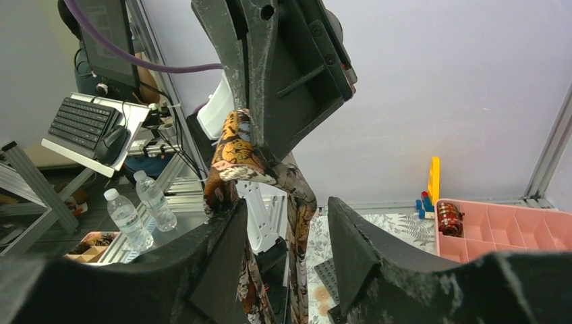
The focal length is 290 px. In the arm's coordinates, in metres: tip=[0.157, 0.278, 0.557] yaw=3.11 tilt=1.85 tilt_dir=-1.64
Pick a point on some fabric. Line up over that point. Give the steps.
Fabric: pixel (237, 165)
Where the gripper would land: (287, 201)
Offset right in the image ≈ -0.014 m
Offset up in the image ≈ -0.020 m (measured parallel to the ground, though from here the point appears above the landing spot)
Image right, in the arm's axes = (cos(yaw), sin(yaw)) = (cos(3.11), sin(3.11)) = (-1.000, 0.032)
Image up, in the arm's axes = (-sin(yaw), cos(yaw)) = (-0.032, -1.000)
Move = offset right · image right + offset up · image up = -0.014 · (-1.000, 0.032) + (-0.020) · (-0.032, -1.000) = (0.015, 0.020) m
Target = tip + move = (0.157, 0.278) + (0.015, 0.020) = (0.172, 0.298) m
Length of the move = √(0.015² + 0.020²) = 0.025 m
Lined up before the move (within 0.02 m)? 0.025 ≥ 0.02, so no
